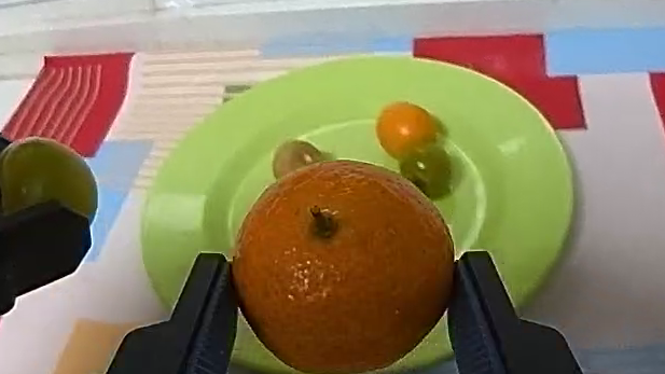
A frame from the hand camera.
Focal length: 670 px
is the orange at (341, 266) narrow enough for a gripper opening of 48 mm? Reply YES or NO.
YES
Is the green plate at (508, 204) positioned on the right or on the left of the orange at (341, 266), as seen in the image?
right
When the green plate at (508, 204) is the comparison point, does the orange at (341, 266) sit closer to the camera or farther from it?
closer
